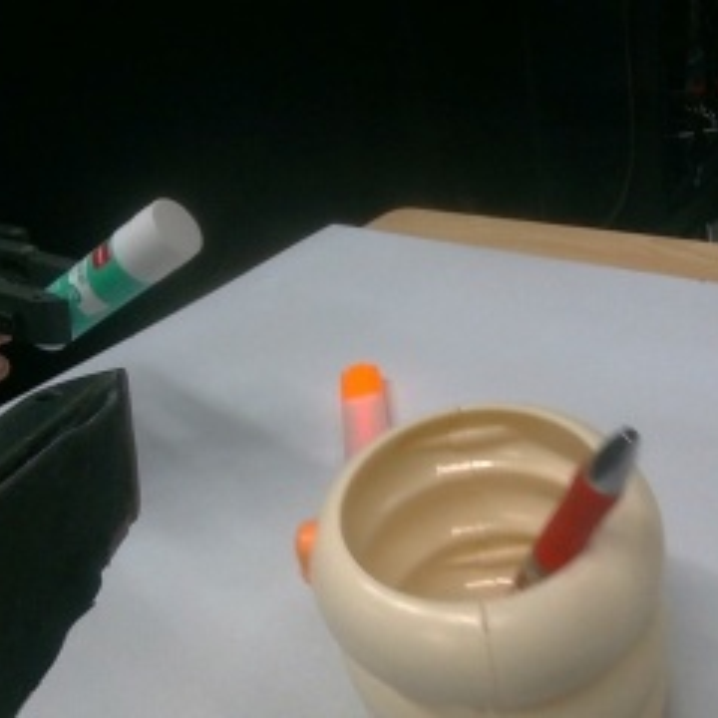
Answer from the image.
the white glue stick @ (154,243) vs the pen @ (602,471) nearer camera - The pen.
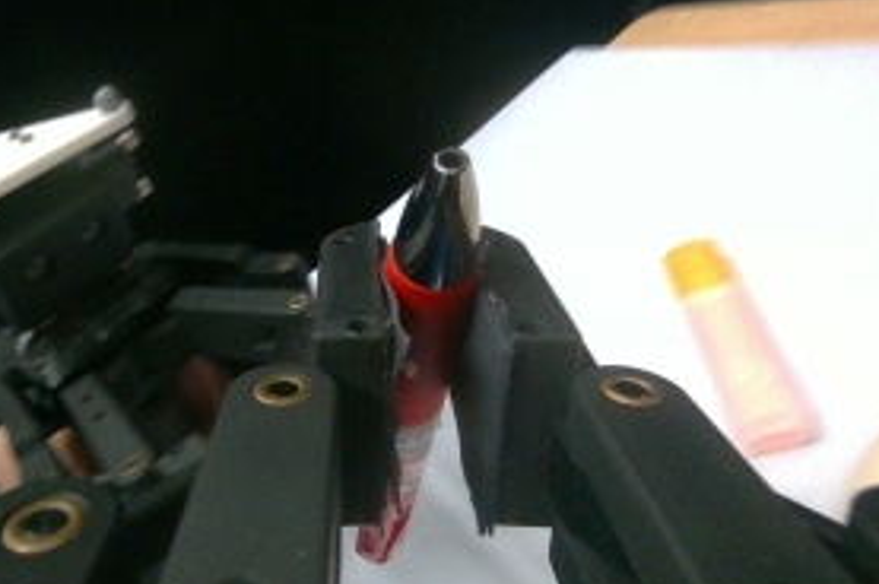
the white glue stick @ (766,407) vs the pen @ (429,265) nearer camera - The pen.
